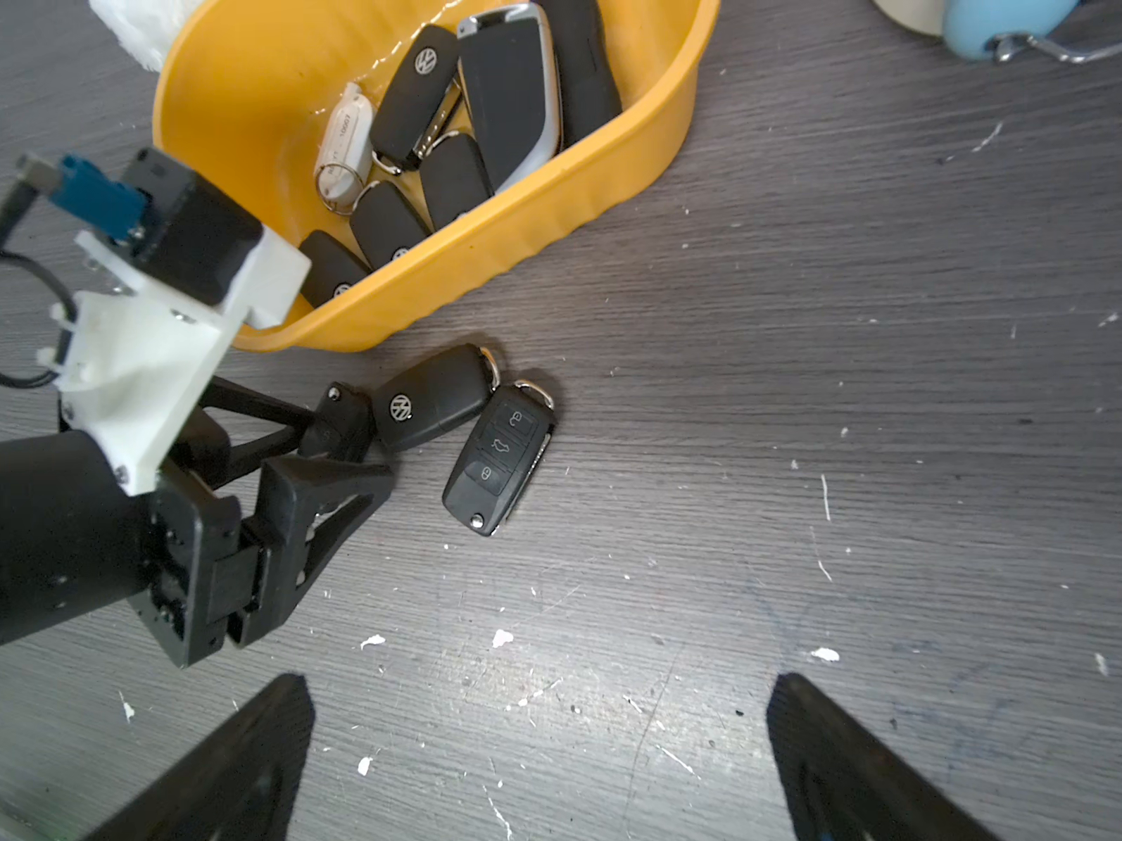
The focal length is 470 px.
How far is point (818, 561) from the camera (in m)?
0.184
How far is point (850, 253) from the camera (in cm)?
18.5
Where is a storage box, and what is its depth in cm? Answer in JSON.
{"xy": [555, 212], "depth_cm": 18.8}
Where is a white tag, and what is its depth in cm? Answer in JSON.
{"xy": [344, 146], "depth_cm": 24.8}
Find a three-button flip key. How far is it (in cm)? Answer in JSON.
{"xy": [498, 457], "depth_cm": 21.4}
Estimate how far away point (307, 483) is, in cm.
17.5
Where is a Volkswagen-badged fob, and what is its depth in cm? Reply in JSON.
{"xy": [432, 398], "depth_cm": 22.8}
